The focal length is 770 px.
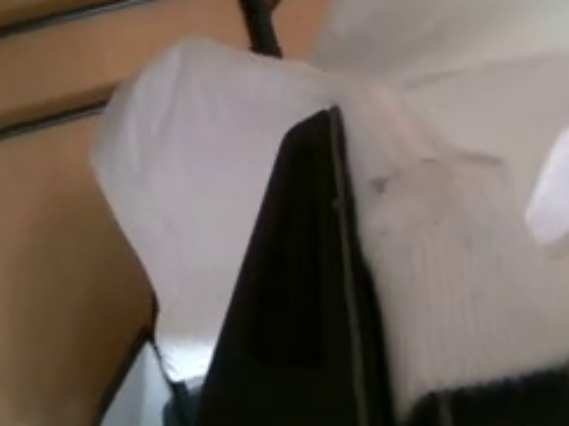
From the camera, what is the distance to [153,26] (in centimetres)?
132.2

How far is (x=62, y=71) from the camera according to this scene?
1281 millimetres

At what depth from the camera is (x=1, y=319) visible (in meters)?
1.250

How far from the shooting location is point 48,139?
50.27 inches

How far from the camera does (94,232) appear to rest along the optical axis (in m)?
1.292

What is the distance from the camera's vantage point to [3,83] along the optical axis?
1.256 meters

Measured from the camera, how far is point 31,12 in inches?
49.90

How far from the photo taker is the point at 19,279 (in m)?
1.260

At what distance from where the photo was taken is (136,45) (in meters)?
1.311
